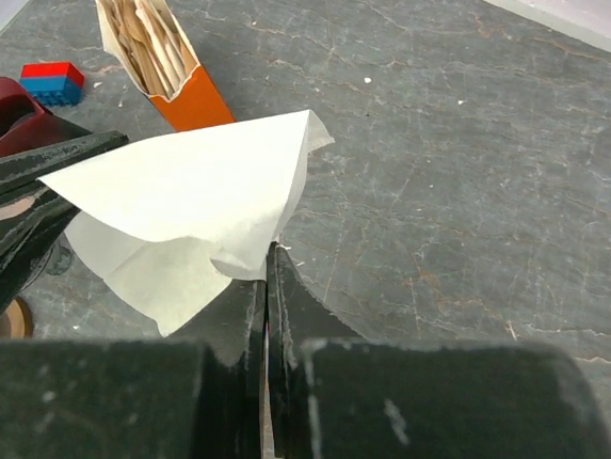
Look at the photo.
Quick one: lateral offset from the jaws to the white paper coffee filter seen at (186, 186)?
Roughly 0.021 meters to the left.

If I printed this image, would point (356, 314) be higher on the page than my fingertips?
No.

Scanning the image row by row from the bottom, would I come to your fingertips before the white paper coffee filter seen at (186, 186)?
Yes.

